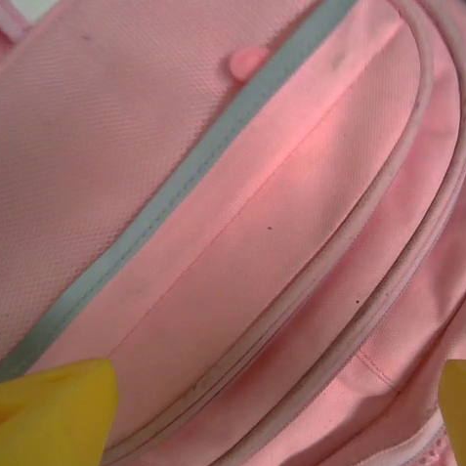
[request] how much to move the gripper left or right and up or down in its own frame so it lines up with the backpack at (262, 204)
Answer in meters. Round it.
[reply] left 0.01, up 0.02
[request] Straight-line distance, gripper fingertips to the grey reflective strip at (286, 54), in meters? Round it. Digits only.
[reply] 0.11
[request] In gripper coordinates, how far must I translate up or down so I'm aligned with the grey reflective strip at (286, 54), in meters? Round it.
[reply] up 0.07
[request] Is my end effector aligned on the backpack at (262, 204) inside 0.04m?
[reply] Yes.
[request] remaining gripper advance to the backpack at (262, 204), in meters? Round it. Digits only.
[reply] 0.06
